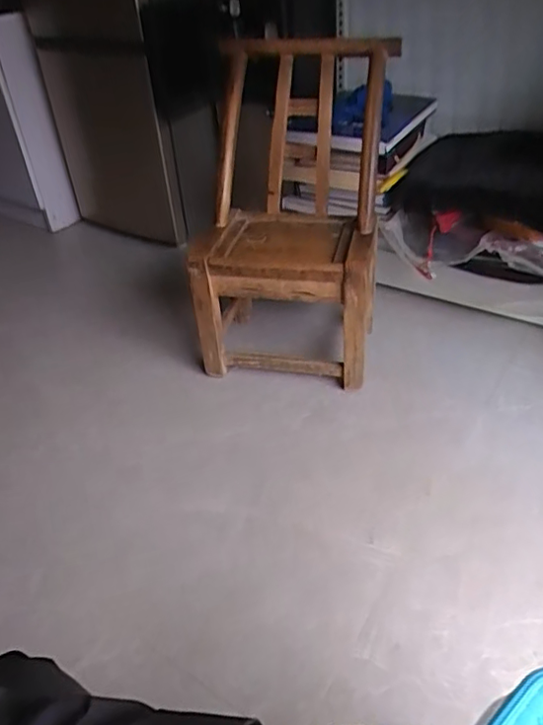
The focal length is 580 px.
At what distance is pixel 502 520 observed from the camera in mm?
1023

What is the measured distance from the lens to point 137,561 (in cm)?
111.7

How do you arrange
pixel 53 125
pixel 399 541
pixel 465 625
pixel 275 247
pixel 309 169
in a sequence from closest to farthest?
pixel 465 625 < pixel 399 541 < pixel 275 247 < pixel 309 169 < pixel 53 125

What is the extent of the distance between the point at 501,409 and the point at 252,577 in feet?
2.08

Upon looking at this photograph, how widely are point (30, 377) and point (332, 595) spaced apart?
853 millimetres

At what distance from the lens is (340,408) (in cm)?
131.2

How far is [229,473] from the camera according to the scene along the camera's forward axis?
112.2cm

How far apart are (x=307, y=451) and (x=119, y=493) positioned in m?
0.39

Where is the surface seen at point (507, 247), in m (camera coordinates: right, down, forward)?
(0.543, -0.264, 1.324)

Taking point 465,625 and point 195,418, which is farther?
point 195,418

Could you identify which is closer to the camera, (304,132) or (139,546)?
(139,546)

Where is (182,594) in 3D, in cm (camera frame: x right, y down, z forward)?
(-17.1, 44.3, 110.3)

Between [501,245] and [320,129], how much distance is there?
19.74 inches

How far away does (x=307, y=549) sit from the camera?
1051 millimetres

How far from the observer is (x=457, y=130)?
5.272 ft

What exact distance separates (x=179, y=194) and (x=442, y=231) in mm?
832

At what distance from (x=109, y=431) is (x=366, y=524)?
25.06 inches

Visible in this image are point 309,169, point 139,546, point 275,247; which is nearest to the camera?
point 139,546

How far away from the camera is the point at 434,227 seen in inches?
53.93

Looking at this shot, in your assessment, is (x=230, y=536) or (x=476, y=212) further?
(x=476, y=212)

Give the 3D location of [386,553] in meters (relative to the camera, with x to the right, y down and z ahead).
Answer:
(0.201, 0.334, 1.007)

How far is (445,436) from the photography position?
1173 mm

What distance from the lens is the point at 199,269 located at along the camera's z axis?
3.882 ft
